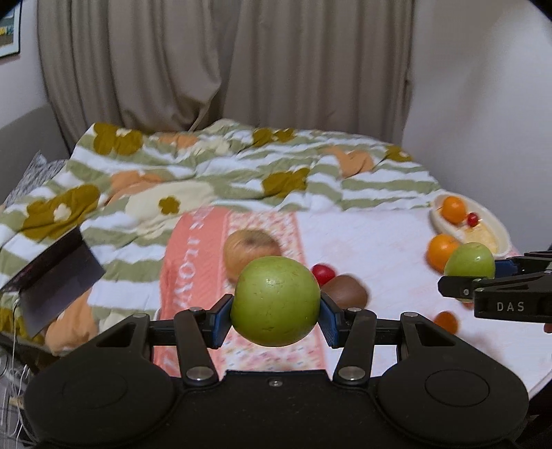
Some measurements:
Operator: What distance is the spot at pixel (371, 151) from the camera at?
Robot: 1.094 meters
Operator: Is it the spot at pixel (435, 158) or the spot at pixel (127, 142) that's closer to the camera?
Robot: The spot at pixel (127, 142)
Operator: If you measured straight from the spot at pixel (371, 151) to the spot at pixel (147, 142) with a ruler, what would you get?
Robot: 0.986 meters
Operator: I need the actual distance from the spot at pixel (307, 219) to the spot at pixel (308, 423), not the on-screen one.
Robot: 0.391 meters
